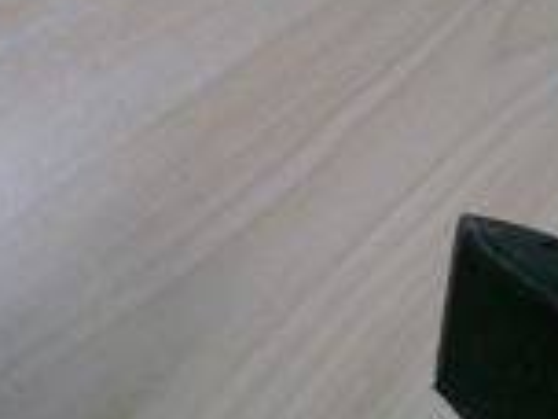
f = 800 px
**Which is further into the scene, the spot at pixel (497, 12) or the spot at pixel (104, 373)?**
the spot at pixel (497, 12)

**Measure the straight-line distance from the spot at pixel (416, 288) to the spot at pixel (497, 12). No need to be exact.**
4 in

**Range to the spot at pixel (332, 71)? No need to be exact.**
7 in

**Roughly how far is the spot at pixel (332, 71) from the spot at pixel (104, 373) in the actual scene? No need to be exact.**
4 in

